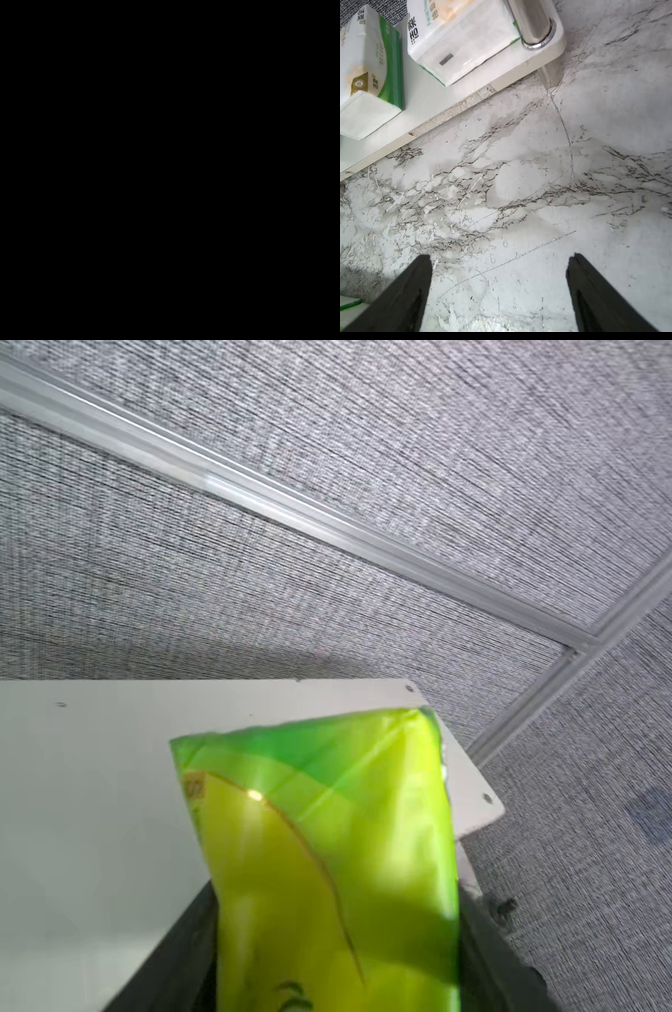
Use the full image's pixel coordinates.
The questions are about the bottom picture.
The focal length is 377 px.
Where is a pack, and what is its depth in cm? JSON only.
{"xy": [336, 853], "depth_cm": 7.1}
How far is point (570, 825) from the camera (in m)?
0.705
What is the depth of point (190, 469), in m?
0.401
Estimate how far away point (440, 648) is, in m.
0.703
